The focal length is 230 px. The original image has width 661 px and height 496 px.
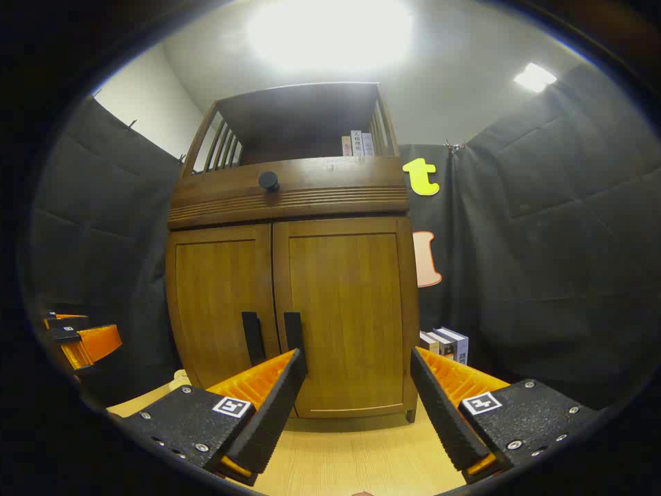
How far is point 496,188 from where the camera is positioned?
76.0 centimetres

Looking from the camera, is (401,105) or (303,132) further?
(401,105)

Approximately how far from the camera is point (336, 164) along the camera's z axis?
1.442ft

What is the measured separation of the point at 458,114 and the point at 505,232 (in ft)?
3.87

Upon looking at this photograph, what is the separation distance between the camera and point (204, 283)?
1.297ft

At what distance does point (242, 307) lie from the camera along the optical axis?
386mm

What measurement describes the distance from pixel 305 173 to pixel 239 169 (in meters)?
0.16

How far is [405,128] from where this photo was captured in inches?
49.48

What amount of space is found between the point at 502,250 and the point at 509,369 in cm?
57.5

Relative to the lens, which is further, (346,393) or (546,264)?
(546,264)

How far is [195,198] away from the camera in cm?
42.2

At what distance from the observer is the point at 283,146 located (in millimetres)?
788

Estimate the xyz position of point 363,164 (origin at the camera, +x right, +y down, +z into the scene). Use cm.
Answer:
(6.6, -20.2, 43.9)

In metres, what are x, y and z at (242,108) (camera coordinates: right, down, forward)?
(-0.336, -0.563, 0.598)

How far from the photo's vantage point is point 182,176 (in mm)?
443

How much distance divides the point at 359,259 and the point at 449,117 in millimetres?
1624

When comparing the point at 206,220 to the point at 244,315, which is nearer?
the point at 244,315
